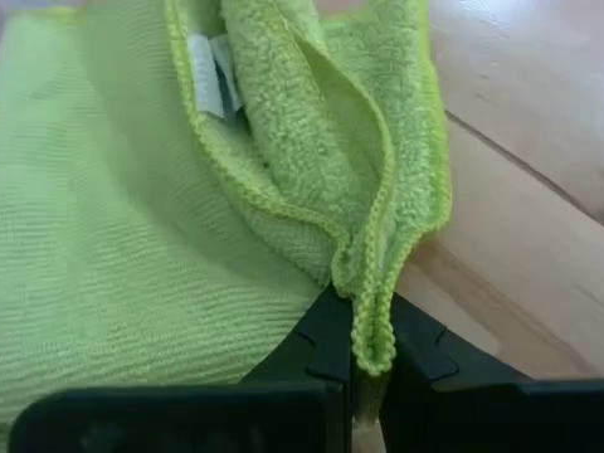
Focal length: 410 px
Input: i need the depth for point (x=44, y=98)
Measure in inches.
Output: ~6.1 in
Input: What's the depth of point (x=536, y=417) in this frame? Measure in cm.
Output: ~3.6 cm
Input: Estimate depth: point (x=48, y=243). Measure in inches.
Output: ~5.0 in
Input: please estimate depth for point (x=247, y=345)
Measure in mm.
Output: ~106 mm
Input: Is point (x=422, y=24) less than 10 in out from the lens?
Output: yep
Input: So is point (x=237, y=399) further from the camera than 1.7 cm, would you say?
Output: yep
